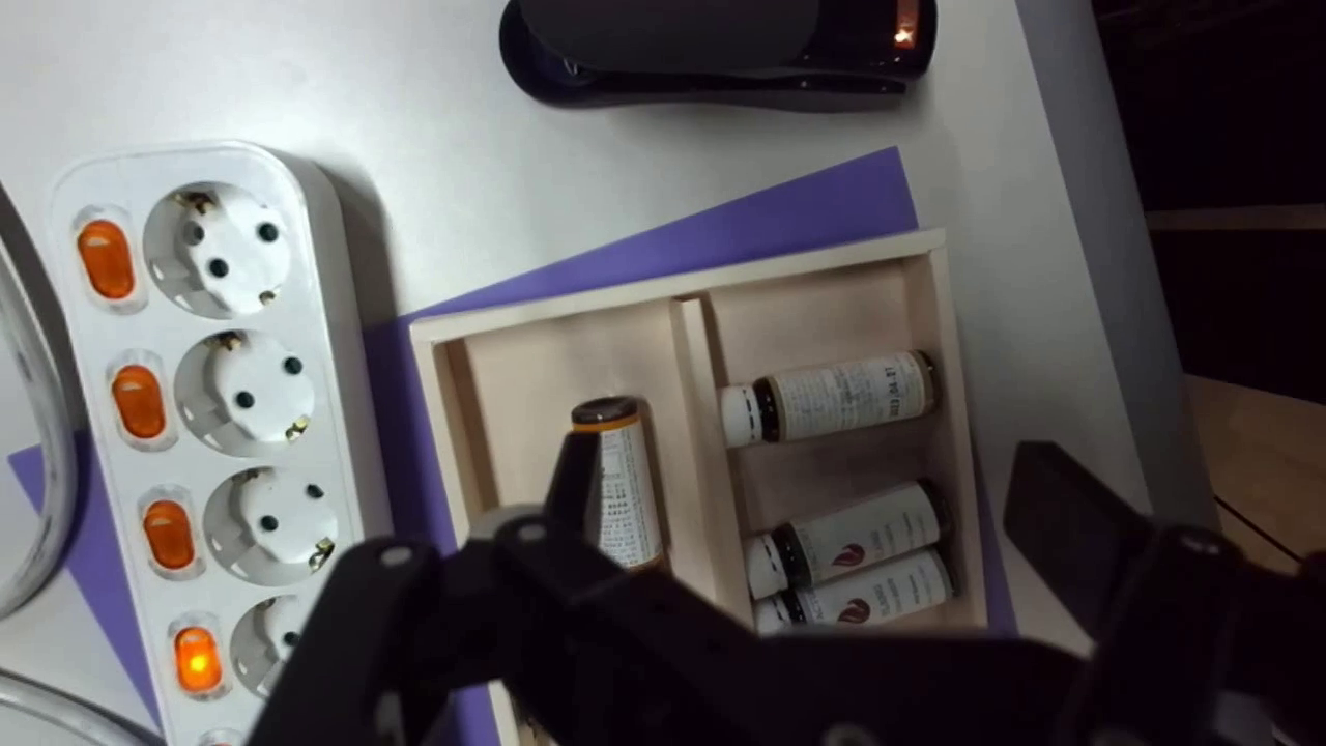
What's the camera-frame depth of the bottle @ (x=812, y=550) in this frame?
About 27.6 cm
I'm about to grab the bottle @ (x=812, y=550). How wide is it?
About 2.1 cm
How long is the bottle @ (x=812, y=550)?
About 7.7 cm
